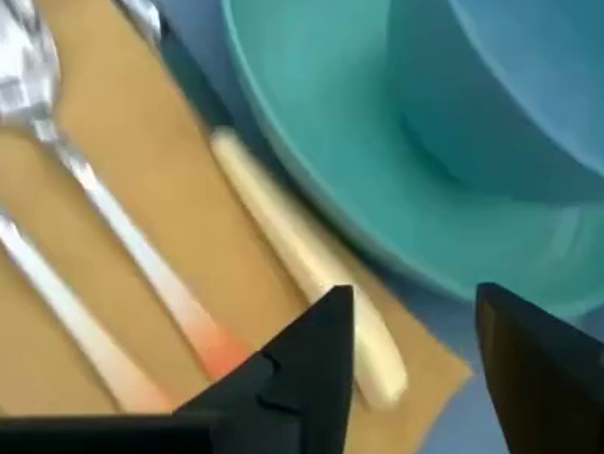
Split the photo with one vertical cut so the cream-handled knife at (x=299, y=255) and the spoon at (x=8, y=68) land in different parts: is the cream-handled knife at (x=299, y=255) in the left or right part? Format: JSON
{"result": "right"}
Suppose the picture is shown in a mirror. Does the orange napkin at (x=96, y=130) then appear on the right? Format: JSON
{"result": "yes"}
Should the camera pan left to bring the orange napkin at (x=96, y=130) to the centre of the shot? Format: JSON
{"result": "yes"}
